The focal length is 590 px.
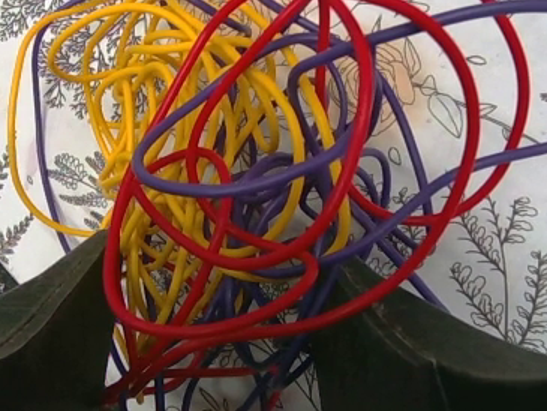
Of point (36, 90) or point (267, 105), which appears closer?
point (267, 105)

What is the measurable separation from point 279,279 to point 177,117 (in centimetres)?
3.8

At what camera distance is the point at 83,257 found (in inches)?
4.66

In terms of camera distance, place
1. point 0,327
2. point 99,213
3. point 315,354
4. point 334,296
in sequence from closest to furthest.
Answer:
point 0,327
point 334,296
point 315,354
point 99,213

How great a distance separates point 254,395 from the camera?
15.9 cm

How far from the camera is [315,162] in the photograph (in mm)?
97

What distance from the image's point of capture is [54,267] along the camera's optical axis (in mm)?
112

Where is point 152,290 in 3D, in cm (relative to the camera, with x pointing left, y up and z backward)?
(2.8, -2.0, -13.6)

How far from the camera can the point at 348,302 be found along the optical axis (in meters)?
0.100

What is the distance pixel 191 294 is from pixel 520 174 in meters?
0.082

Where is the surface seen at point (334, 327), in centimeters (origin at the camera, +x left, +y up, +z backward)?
(-1.1, -2.3, -11.3)

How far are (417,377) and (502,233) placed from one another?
3.32 inches

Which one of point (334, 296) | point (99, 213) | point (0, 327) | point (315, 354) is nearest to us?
point (0, 327)

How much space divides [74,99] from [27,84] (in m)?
0.020

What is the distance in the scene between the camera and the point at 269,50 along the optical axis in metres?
0.112

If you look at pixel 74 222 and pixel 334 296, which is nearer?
pixel 334 296

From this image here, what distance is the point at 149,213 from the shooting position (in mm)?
106

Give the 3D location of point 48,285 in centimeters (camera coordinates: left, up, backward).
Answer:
(4.0, -1.4, -10.2)

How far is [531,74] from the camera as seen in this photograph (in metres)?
0.141

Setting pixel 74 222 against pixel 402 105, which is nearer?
pixel 402 105

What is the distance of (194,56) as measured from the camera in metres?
0.110
